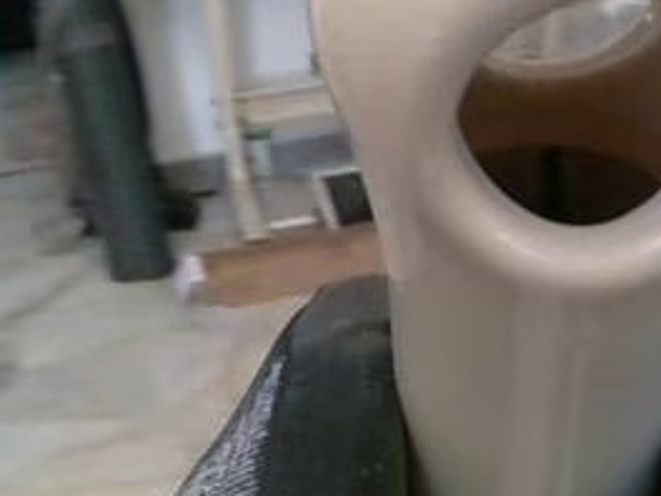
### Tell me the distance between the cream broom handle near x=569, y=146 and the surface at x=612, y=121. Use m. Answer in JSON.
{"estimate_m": 0.003}

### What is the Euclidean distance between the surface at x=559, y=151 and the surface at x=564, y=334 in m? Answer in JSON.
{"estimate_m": 0.014}

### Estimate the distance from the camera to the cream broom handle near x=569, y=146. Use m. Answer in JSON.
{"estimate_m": 0.068}

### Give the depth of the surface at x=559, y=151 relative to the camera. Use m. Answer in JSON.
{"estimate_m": 0.069}

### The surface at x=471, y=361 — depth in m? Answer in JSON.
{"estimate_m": 0.065}

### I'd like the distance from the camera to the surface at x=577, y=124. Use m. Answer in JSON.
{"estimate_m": 0.068}

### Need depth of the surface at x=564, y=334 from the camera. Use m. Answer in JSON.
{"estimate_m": 0.061}

